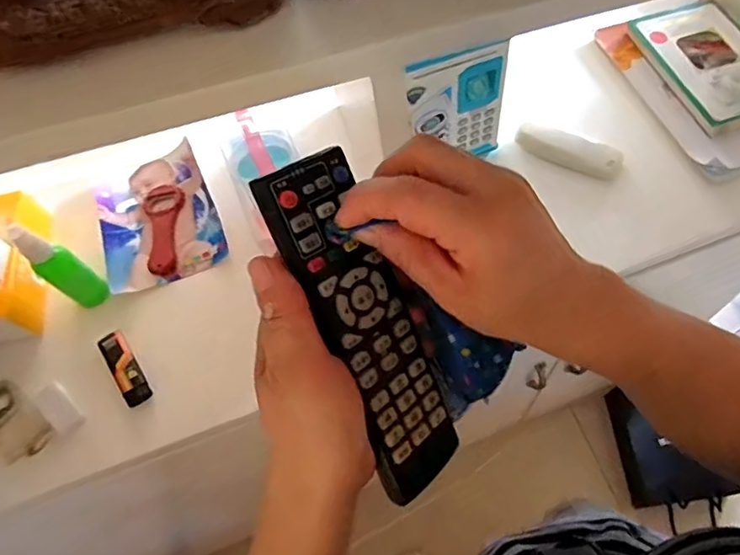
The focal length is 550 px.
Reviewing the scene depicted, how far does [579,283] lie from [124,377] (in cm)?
48.2

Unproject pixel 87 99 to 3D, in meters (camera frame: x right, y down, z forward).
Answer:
(-0.187, -0.123, 0.391)

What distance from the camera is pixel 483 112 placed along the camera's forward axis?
58.9cm

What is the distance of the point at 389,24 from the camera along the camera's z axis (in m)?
0.415

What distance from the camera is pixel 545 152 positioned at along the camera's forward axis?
0.639 meters

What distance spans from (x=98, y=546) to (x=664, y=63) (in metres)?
1.291

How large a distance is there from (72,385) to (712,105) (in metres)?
0.788

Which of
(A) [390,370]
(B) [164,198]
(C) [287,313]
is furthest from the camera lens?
(B) [164,198]

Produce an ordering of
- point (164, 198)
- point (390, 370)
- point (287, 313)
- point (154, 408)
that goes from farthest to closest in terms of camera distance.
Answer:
1. point (164, 198)
2. point (154, 408)
3. point (390, 370)
4. point (287, 313)

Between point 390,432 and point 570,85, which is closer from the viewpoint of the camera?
point 390,432

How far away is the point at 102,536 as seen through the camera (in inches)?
46.41

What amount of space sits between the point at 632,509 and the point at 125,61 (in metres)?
1.364

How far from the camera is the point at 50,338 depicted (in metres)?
0.618

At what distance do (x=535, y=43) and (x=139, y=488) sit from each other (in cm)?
113.2

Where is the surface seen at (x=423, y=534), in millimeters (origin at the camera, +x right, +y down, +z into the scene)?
(167, 701, 1599)

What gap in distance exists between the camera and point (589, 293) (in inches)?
10.19

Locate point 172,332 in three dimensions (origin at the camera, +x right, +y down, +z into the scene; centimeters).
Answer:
(-19.6, 5.1, 60.8)

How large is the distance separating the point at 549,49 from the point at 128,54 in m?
0.557

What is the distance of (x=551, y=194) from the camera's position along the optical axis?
66.0 cm

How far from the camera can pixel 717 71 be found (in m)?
0.636

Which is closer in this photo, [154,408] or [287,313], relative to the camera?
[287,313]

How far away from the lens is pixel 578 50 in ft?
2.322

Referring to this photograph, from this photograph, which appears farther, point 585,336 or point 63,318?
point 63,318
